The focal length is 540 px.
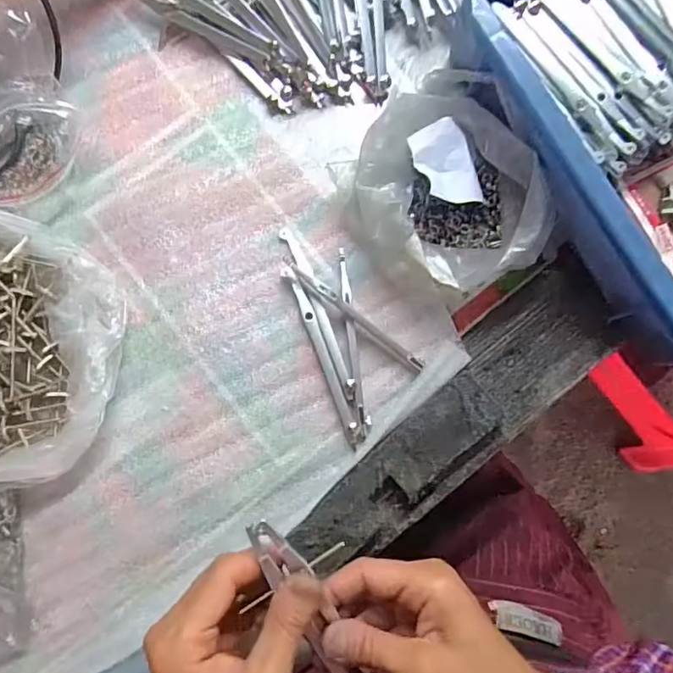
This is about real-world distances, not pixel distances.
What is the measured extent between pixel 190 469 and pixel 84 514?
2.83 inches

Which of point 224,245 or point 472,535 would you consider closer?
point 224,245

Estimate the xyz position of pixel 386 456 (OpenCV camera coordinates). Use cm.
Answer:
(3.1, 7.5, 34.0)

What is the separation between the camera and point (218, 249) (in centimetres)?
36.5

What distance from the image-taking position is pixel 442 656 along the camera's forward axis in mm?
258

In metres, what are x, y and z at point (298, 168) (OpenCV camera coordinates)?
(-0.027, -0.116, 0.375)

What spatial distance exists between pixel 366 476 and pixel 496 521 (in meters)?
0.204

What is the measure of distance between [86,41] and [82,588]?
0.366 metres

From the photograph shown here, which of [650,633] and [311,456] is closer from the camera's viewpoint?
[311,456]

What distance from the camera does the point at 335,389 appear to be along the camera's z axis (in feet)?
1.164

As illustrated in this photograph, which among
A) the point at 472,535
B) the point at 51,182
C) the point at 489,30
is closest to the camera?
the point at 489,30

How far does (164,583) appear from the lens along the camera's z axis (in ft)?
1.099

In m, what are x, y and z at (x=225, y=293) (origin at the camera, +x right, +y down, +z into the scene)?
(-0.075, -0.029, 0.361)

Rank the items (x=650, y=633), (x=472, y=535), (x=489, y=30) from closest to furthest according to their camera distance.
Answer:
(x=489, y=30) < (x=472, y=535) < (x=650, y=633)

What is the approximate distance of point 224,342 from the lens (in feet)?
1.167

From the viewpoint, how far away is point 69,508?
33.6cm

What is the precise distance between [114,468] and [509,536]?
1.109 ft

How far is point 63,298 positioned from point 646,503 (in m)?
0.980

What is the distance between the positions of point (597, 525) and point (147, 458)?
0.891m

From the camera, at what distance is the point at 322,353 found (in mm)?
358

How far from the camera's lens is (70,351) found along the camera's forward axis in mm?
330

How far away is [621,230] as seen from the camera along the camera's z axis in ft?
0.984

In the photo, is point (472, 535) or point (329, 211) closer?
point (329, 211)
